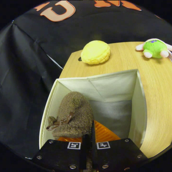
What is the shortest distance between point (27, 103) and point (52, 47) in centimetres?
71.3

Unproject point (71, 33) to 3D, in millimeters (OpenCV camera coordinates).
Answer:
(-136, -538, 543)

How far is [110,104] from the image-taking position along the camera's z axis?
25.2cm

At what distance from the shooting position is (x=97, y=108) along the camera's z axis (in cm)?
26.7

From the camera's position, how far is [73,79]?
7.06 inches

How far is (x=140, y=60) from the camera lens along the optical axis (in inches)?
11.90

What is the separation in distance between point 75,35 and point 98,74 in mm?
510

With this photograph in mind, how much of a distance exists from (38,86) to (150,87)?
35.57 inches

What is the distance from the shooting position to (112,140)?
6.0 cm

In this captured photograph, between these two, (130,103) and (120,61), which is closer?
(130,103)

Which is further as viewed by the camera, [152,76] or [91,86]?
[152,76]

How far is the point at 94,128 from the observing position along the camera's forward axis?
10.3cm

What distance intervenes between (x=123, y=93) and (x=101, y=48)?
27.8 centimetres

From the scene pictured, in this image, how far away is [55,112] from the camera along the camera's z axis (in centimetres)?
18.9

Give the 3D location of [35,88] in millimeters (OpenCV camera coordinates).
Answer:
(-529, 21, 695)

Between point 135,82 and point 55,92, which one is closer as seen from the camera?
point 135,82

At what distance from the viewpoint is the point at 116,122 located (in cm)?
21.5

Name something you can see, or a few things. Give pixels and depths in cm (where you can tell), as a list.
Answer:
- table (163,90)
- shoe (74,114): 12.4 cm
- open box (139,105)
- yellow toy (95,52): 34.5 cm
- green plush (155,48)
